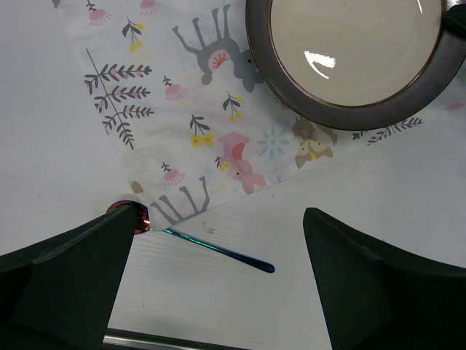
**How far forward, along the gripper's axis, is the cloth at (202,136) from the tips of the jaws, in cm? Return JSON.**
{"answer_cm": 16.7}

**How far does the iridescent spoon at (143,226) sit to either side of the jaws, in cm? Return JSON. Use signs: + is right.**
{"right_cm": -9.2}

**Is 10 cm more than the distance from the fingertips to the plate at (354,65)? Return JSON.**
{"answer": false}

